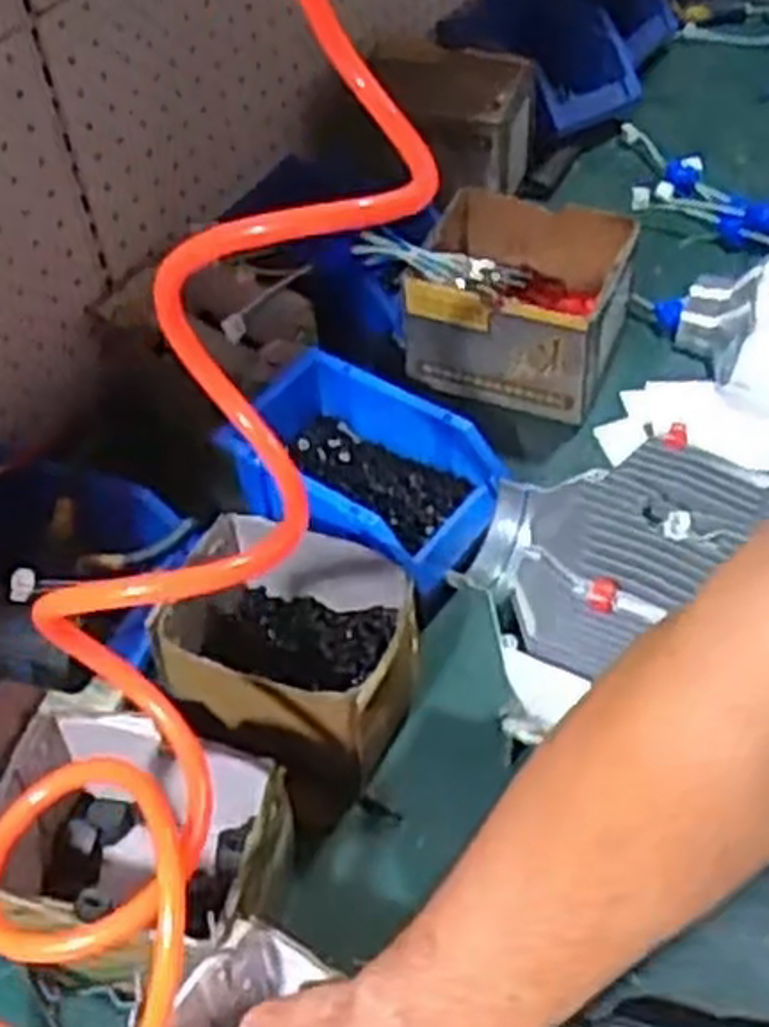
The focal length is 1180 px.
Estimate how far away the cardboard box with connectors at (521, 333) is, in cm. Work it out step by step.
Edges: (403, 278), (621, 330)
Real size ≈ 17.6 cm
Size in the image = √((621 - 403)² + (330 - 278)²) = 224 px
Distance from the camera = focal length × real size / size in the image = 1180 × 17.6 / 224 = 92.7 cm
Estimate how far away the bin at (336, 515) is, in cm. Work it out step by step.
Edges: (216, 434), (471, 556)
Real size ≈ 19.7 cm
Size in the image = √((471 - 216)² + (556 - 434)²) = 283 px
Distance from the camera = focal length × real size / size in the image = 1180 × 19.7 / 283 = 82.1 cm
